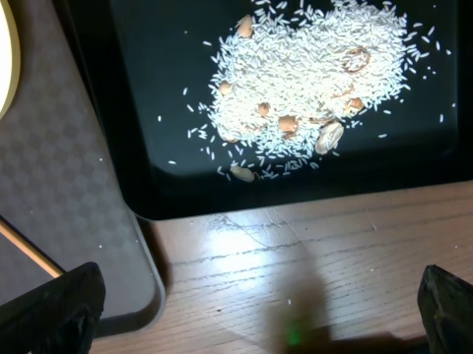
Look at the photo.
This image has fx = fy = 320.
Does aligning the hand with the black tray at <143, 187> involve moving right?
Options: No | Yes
No
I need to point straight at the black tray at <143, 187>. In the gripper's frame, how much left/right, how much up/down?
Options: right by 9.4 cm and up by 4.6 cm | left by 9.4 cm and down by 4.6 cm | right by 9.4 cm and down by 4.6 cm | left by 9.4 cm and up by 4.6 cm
left by 9.4 cm and down by 4.6 cm
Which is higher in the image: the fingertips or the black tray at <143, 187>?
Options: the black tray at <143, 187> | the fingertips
the black tray at <143, 187>
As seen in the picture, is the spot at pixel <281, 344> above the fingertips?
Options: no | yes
no
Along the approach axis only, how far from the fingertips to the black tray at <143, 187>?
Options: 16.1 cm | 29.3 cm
16.1 cm
